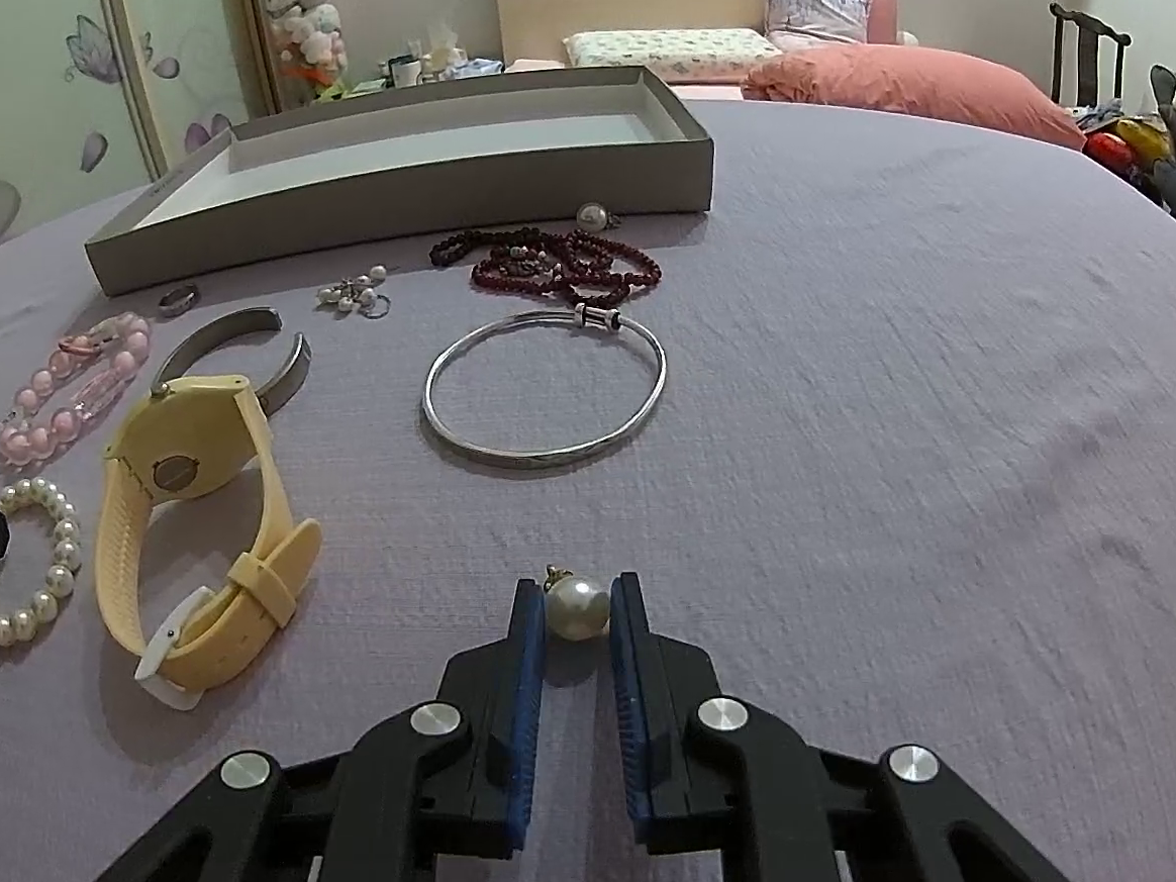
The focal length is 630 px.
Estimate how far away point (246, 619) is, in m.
0.11
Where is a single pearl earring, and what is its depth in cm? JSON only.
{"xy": [577, 610], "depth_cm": 11.8}
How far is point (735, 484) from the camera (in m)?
0.15
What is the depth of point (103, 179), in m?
1.03
